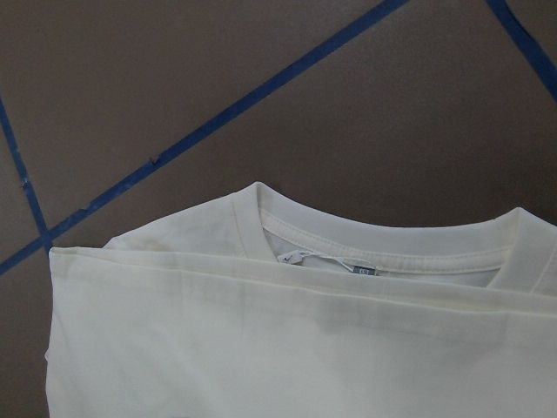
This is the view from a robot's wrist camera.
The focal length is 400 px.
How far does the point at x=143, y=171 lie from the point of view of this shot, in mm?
Approx. 325 mm

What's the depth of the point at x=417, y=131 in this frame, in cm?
Approx. 25.8 cm

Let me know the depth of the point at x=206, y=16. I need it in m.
Approx. 0.315 m

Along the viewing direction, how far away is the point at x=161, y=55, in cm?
Approx. 32.6 cm

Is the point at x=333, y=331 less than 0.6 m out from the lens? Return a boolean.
True

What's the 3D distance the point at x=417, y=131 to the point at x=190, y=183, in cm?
Approx. 16.8 cm

